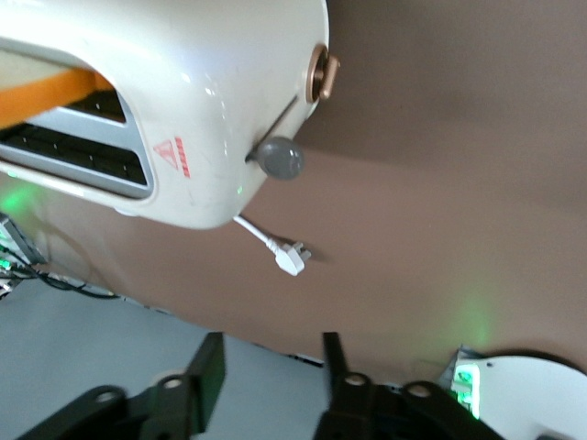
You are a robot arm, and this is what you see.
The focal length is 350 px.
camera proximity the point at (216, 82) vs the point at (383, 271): the point at (216, 82)
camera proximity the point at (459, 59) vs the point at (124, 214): the point at (459, 59)
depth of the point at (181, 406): 9.7cm
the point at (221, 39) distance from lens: 15.1cm
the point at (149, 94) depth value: 15.0cm
